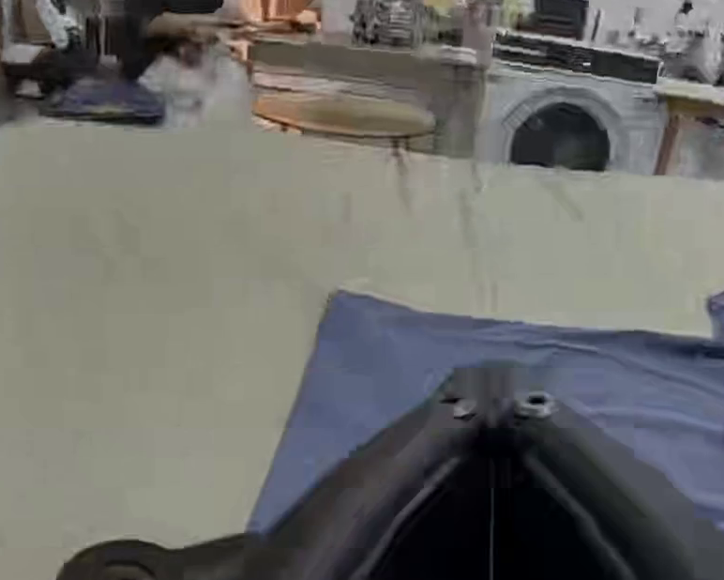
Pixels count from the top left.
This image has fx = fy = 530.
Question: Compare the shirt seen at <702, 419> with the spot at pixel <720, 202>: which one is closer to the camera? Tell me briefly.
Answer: The closer one is the shirt seen at <702, 419>.

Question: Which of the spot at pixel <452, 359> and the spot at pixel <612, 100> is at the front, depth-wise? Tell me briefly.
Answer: The spot at pixel <452, 359> is nearer the lens.

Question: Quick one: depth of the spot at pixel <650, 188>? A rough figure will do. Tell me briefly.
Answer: Somewhere near 107 cm.

